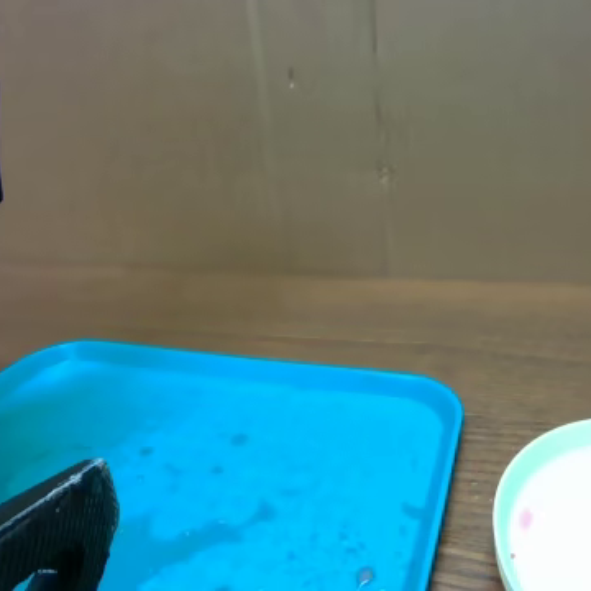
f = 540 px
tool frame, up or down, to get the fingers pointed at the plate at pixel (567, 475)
Down.

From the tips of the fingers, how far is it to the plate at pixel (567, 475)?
26 centimeters.

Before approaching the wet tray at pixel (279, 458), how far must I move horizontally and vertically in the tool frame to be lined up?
Left: 6 centimeters, down: 18 centimeters.

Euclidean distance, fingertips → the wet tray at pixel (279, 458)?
29 centimeters.

